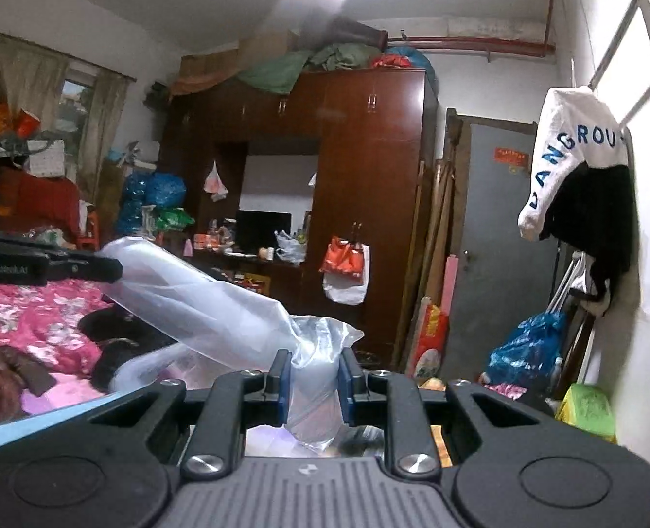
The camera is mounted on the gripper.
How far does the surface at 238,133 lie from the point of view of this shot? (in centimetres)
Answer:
288.6
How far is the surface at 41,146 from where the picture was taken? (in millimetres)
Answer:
2136
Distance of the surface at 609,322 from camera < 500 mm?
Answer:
no
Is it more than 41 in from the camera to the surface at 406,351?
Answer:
yes
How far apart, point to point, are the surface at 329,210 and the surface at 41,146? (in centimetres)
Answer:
239.4
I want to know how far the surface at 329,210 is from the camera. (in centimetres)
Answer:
256.7
